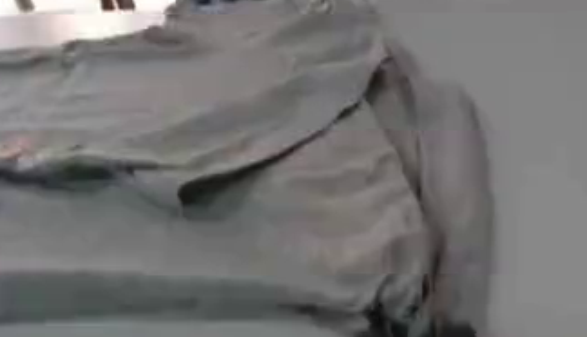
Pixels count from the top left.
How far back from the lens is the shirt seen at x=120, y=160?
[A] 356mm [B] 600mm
[A]
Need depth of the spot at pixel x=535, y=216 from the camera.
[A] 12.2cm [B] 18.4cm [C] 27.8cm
[C]
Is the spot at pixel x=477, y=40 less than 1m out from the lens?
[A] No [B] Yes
[B]
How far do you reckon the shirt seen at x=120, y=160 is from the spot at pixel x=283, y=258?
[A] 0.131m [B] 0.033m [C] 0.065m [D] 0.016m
[A]
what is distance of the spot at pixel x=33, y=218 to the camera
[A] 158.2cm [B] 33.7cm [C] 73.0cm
[B]
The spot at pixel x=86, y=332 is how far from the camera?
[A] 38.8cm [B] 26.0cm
[B]
